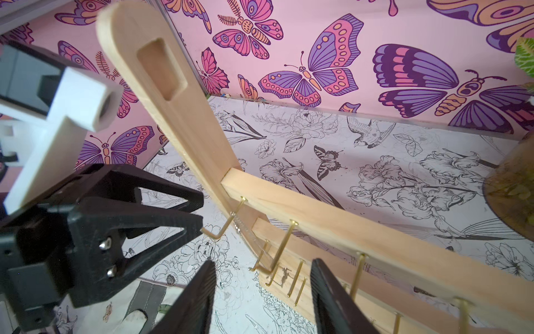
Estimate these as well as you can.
required lateral move for the gold hook seen at column 232, row 213: left
fingers to the light wooden ladder-like rack seen at column 151, row 52 forward along the gripper's axis (cm): 4.8
sensor-to-gold hook seen at column 232, row 213 distance (cm): 16.8
the light wooden ladder-like rack seen at column 151, row 52 side relative to gripper (left/right): left
